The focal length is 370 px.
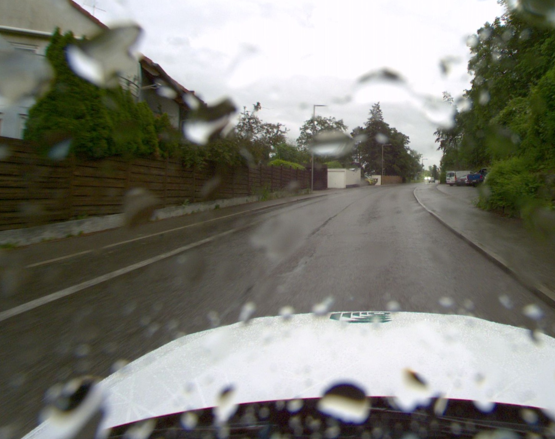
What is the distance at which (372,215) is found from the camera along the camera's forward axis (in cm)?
1356

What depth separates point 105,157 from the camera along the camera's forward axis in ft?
35.5

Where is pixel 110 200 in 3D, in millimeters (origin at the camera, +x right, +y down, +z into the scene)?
(-4309, -582, 11111)

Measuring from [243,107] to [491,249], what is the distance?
1206cm

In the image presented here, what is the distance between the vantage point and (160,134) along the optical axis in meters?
13.3

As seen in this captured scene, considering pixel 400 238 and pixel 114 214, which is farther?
pixel 114 214

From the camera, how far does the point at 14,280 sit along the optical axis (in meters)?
6.68

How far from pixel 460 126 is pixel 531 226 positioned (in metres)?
60.6

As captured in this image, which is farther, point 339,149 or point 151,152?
point 339,149

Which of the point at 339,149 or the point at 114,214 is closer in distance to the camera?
the point at 114,214

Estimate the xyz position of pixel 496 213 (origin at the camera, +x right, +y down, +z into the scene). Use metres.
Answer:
(7.81, -0.14, 11.98)

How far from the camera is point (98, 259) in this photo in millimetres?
8204

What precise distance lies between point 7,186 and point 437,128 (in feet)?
217

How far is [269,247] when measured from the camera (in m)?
8.34

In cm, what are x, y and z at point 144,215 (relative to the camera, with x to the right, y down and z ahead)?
(-380, -20, 1230)

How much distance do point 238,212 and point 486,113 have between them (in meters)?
39.4

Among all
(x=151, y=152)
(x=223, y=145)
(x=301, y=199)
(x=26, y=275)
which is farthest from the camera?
(x=301, y=199)

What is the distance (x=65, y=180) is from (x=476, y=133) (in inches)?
2260

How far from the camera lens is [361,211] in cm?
1586

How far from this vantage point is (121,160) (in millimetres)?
11287

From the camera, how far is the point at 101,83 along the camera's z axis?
413 inches

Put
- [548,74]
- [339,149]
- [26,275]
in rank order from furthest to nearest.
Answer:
1. [339,149]
2. [548,74]
3. [26,275]

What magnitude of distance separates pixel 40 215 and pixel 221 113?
10283 millimetres
